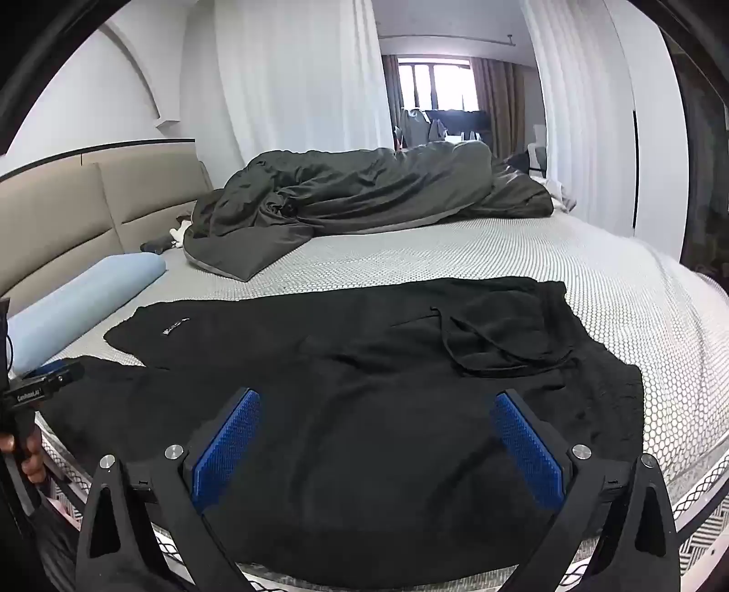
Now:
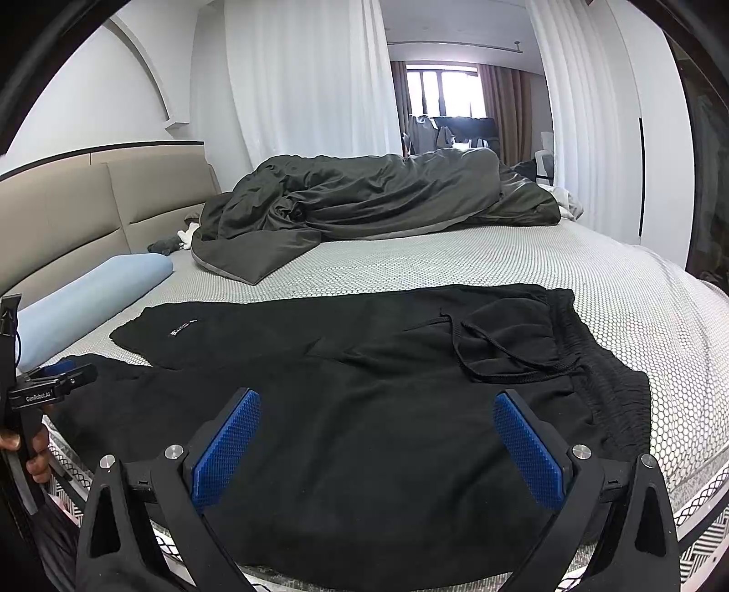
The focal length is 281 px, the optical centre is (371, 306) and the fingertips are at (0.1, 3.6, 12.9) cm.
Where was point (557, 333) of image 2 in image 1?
[548, 326]
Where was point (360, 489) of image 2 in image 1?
[351, 486]
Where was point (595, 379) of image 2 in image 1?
[587, 373]
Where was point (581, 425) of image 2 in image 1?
[572, 420]
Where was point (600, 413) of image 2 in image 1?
[592, 407]
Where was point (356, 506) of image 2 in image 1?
[349, 504]
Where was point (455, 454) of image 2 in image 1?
[445, 451]
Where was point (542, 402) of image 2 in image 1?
[533, 397]
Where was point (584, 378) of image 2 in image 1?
[576, 371]
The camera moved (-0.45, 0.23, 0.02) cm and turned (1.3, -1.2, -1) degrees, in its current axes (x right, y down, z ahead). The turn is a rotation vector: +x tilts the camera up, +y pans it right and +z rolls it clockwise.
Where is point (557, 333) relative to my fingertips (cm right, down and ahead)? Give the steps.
Same point in image 1: (548, 326)
Lens distortion: too large to triangulate
Estimated depth ≈ 28.2 cm
Right of the camera ≈ 22.2 cm
Down from the camera ≈ 3.2 cm
From the fingertips = (right, down, depth) − fingertips = (22.2, 3.2, 28.2) − (0.1, 3.6, 12.9) = (22.1, -0.4, 15.3) cm
Between the fingers? no
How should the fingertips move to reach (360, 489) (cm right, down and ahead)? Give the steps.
Same point in image 1: (351, 486)
Lens distortion: too large to triangulate
Estimated depth ≈ 14.7 cm
Right of the camera ≈ -0.7 cm
Down from the camera ≈ 11.3 cm
From the fingertips = (right, down, depth) − fingertips = (-0.7, 11.3, 14.7) − (0.1, 3.6, 12.9) = (-0.8, 7.7, 1.8) cm
Between the fingers? no
